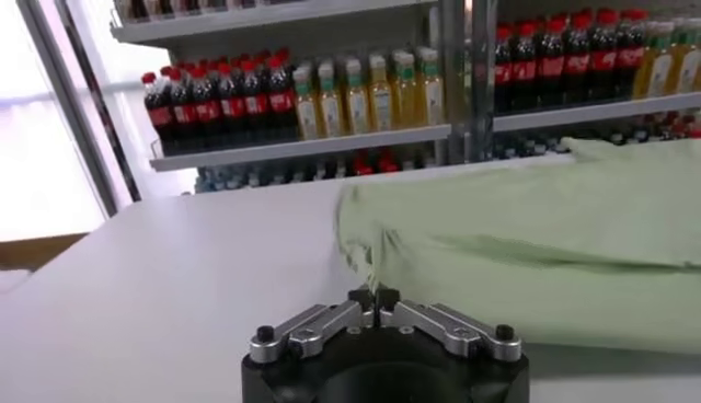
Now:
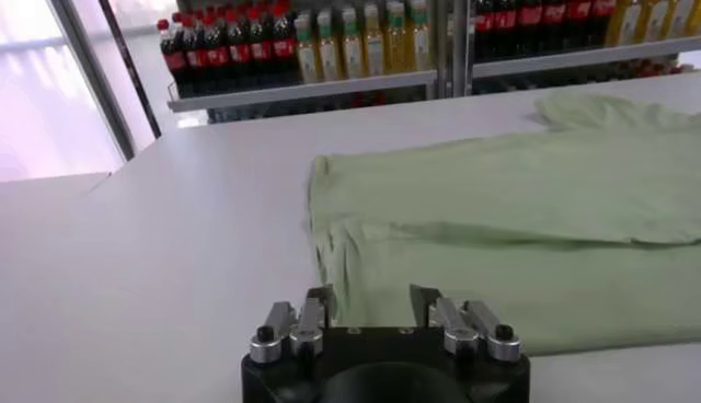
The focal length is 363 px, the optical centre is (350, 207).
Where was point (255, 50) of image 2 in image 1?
[249, 105]
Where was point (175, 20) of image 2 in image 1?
[164, 73]
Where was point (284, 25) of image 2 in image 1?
[281, 78]
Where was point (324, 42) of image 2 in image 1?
[326, 95]
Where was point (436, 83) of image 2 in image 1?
[448, 140]
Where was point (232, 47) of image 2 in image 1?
[224, 101]
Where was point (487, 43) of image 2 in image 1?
[505, 96]
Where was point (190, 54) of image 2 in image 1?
[177, 109]
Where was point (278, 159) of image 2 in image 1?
[270, 252]
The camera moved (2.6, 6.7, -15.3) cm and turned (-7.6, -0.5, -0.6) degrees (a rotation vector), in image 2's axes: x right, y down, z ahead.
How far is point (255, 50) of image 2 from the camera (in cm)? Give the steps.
Same point in image 1: (249, 105)
Lens distortion: small
With the camera's turn undone = (249, 105) rotated by (7.6, 0.5, 0.6) degrees = (249, 50)
Disparity in x = 249 - 255 = -6 px, too small to triangulate
Depth by eye ≈ 112.5 cm
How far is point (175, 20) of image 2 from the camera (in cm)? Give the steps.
Same point in image 1: (164, 73)
Lens distortion: small
With the camera's turn undone = (164, 73) rotated by (7.6, 0.5, 0.6) degrees = (158, 14)
Disparity in x = 158 - 175 = -17 px
Pixels from centre = 158 - 350 = -192 px
Depth = (focal length × move right - pixels from centre × move ahead) / disparity = (363 × 2.6 - (-192) × (-15.3)) / (-17) = (943.8 - 2937.6) / (-17) = -1993.8 / (-17) = 117.3 cm
